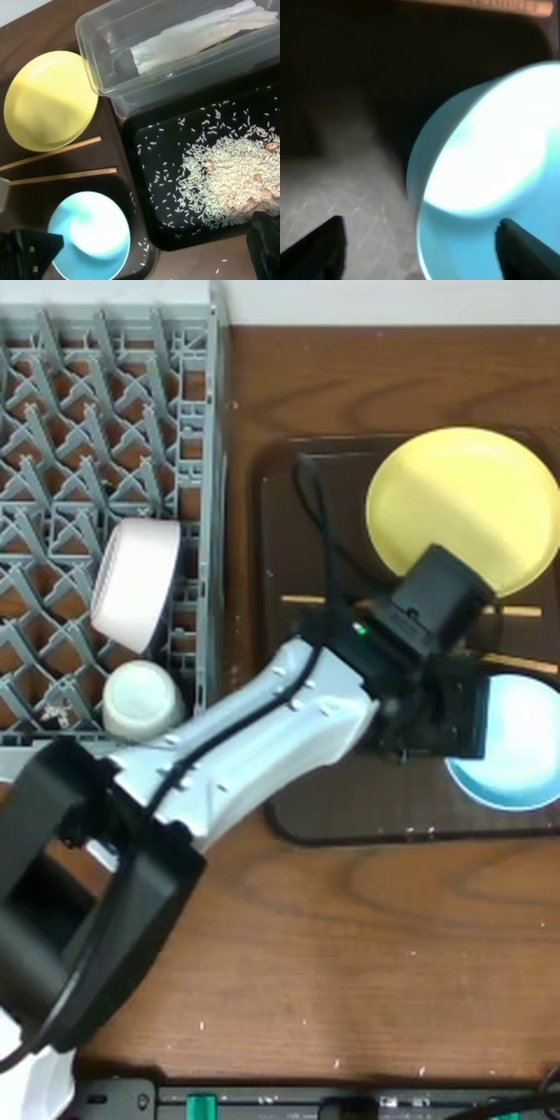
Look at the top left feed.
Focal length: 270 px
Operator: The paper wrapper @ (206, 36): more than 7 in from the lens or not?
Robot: Yes.
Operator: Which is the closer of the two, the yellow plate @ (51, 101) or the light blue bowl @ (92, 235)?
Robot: The light blue bowl.
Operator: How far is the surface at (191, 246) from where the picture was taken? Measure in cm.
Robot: 34.8 cm.
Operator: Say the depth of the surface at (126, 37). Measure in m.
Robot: 0.421 m.
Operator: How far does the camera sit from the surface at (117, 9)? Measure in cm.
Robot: 37.0 cm.
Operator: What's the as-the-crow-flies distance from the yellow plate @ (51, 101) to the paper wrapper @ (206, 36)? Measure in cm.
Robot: 27.8 cm.
